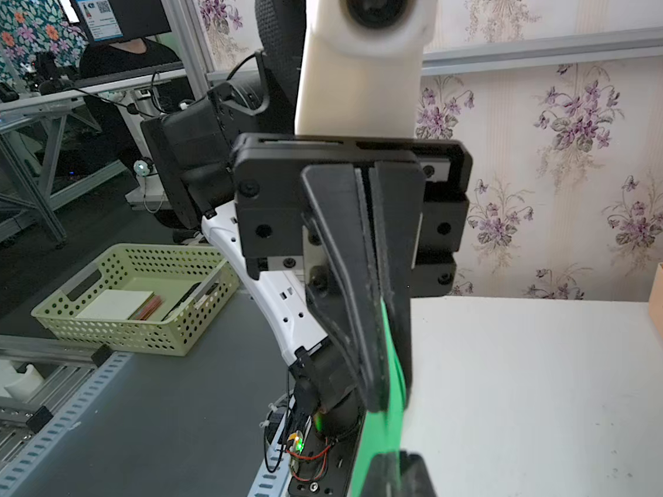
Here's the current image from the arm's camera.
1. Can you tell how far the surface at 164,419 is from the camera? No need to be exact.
63 centimeters or so.
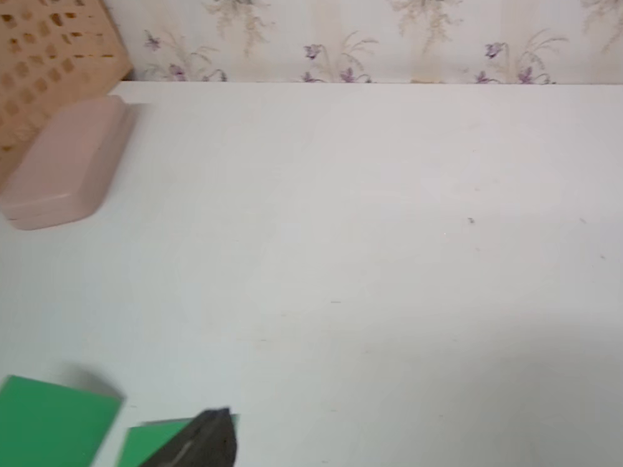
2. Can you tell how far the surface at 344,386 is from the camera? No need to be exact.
28 centimeters or so.
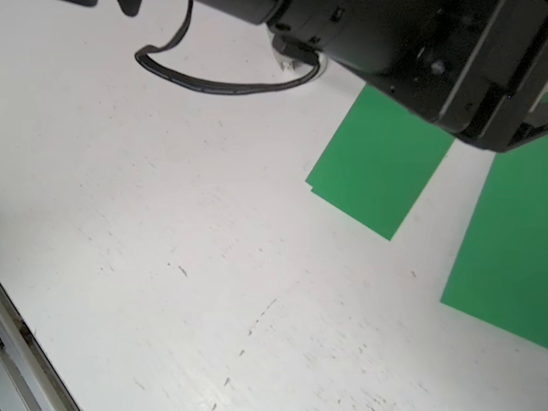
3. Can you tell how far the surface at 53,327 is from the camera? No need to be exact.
34 centimeters or so.
